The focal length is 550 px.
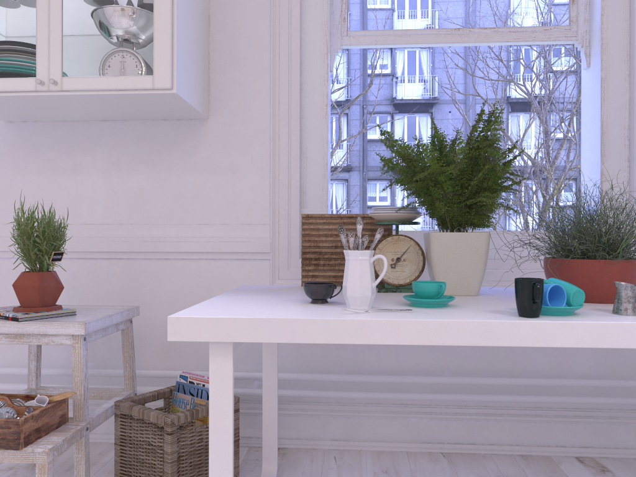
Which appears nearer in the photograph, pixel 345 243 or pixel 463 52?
pixel 345 243

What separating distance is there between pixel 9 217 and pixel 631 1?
2.52 metres

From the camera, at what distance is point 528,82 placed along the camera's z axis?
209 inches

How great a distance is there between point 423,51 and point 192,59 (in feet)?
13.0

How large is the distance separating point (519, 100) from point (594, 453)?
407 cm

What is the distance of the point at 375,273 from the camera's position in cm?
162

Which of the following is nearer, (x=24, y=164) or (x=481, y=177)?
(x=481, y=177)

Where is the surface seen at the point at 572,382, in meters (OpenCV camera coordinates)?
(0.91, 0.51, 1.97)

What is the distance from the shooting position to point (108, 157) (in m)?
2.16

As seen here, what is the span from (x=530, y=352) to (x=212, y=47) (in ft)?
5.47

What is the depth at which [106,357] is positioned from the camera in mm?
2159

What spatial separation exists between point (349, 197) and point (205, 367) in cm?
350

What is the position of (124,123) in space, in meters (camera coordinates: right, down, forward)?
(-0.76, -0.45, 2.15)

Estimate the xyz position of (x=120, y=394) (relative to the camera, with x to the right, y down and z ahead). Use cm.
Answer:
(-67, 53, 188)

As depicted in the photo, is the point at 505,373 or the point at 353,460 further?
the point at 505,373

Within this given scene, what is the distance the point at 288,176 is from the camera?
2103 mm

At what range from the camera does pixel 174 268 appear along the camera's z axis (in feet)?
7.02

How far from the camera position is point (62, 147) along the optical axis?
2.17m

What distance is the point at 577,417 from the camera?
6.64 feet

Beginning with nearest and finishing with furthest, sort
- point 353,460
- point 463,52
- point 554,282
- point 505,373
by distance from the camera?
point 554,282
point 353,460
point 505,373
point 463,52

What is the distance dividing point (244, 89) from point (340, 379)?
3.78ft

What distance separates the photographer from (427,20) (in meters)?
2.22

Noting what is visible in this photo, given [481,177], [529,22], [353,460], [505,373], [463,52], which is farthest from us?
[463,52]
